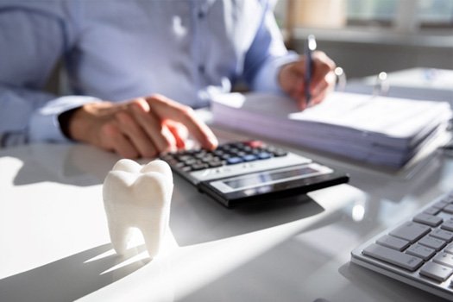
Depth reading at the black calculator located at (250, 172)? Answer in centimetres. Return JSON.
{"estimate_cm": 60.5}
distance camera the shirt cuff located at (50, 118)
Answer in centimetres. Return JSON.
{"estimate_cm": 78.3}
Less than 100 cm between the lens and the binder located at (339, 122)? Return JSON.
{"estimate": true}
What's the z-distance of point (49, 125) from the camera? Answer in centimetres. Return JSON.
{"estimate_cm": 78.5}
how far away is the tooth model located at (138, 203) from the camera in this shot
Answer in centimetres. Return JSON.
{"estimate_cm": 47.5}
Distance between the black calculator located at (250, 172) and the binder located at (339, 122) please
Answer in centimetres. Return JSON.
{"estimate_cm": 16.9}
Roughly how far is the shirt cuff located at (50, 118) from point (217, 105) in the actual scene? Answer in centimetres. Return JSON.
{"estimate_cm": 21.5}
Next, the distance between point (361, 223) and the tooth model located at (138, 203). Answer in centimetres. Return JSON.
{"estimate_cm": 19.8}
